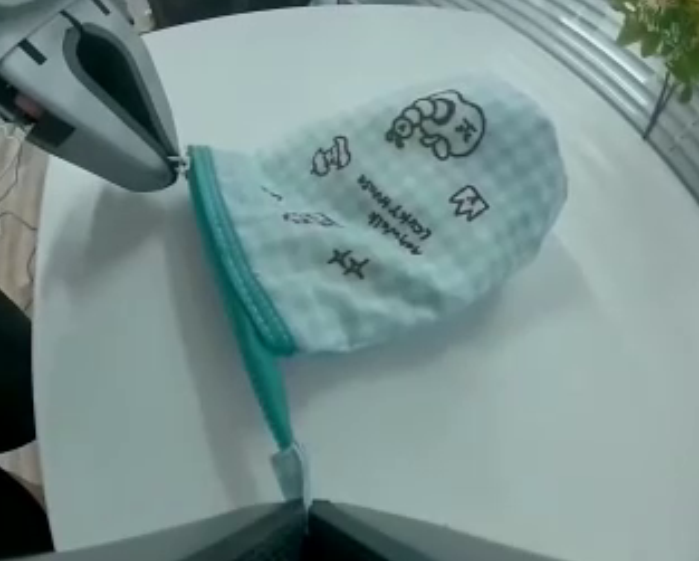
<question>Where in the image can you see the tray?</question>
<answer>Tray not visible.</answer>
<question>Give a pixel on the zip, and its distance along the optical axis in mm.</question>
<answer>(244, 311), 137 millimetres</answer>
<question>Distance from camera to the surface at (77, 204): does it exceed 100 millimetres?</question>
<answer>Yes.</answer>
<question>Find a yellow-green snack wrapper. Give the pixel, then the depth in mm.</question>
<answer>Not in frame.</answer>
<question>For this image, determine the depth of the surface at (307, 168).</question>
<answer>177 millimetres.</answer>
